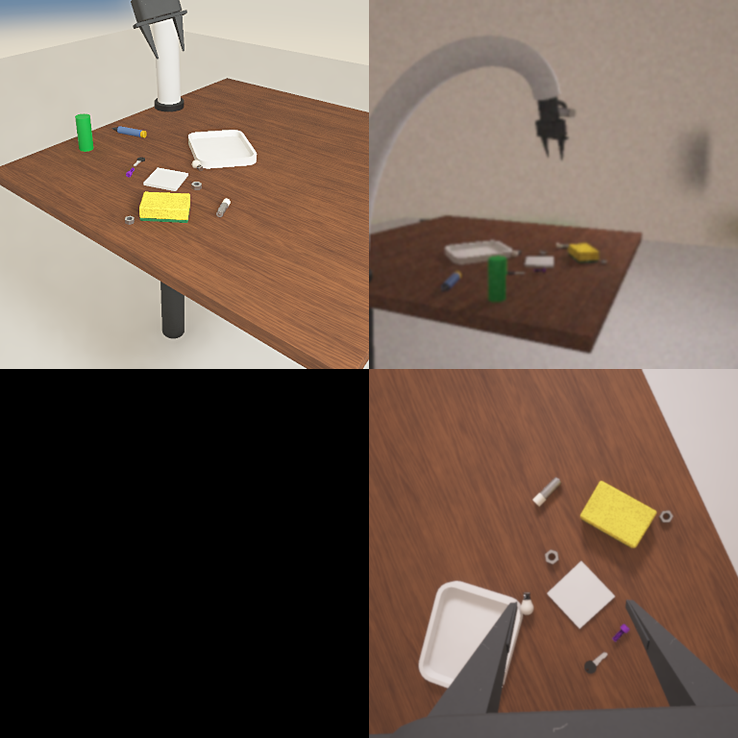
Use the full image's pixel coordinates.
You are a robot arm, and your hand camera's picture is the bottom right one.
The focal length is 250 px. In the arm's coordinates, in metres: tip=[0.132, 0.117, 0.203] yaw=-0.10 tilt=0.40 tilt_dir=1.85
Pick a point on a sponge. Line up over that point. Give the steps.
Sponge: at (617, 514)
Going straight down, the gripper lands at: (583, 564)
Error right in the image ≈ 0.050 m
Error up in the image ≈ 0.072 m
Image right, in the arm's axes = (cos(yaw), sin(yaw)) = (cos(-0.10), sin(-0.10)) = (0.995, -0.100)
Image up, in the arm's axes = (-sin(yaw), cos(yaw)) = (0.100, 0.995)
Move = error right × image right + error up × image up = 0.050 × (0.995, -0.100) + 0.072 × (0.100, 0.995) = (0.057, 0.067) m
Target = tip + move = (0.132, 0.117) + (0.057, 0.067) = (0.189, 0.184) m
Distance to move = √(0.057² + 0.067²) = 0.088 m
Already lined up (within 0.02 m)? 0.088 ≥ 0.02, so no
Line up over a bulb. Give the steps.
Bulb: at (527, 604)
Going straight down, the gripper lands at: (583, 564)
Error right in the image ≈ -0.088 m
Error up in the image ≈ -0.061 m
Image right, in the arm's axes = (cos(yaw), sin(yaw)) = (cos(-0.10), sin(-0.10)) = (0.995, -0.100)
Image up, in the arm's axes = (-sin(yaw), cos(yaw)) = (0.100, 0.995)
Move = error right × image right + error up × image up = -0.088 × (0.995, -0.100) + (-0.061) × (0.100, 0.995) = (-0.094, -0.052) m
Target = tip + move = (0.132, 0.117) + (-0.094, -0.052) = (0.038, 0.065) m
Distance to move = √((-0.094)² + (-0.052)²) = 0.107 m
Already lined up (within 0.02 m)? 0.107 ≥ 0.02, so no
